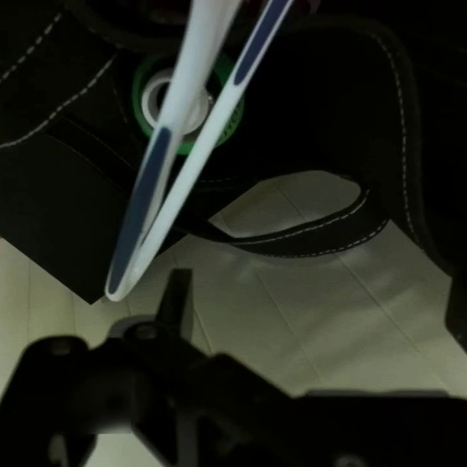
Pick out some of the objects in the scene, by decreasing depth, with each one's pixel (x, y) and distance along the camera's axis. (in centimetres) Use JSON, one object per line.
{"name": "white panel", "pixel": [51, 309], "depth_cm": 70.3}
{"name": "white panel", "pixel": [93, 322], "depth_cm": 62.8}
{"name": "white panel", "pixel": [253, 205], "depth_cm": 60.6}
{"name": "white panel", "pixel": [239, 318], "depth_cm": 50.6}
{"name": "white panel", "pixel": [347, 338], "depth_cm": 42.8}
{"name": "green tape roll", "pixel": [223, 66], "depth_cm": 25.0}

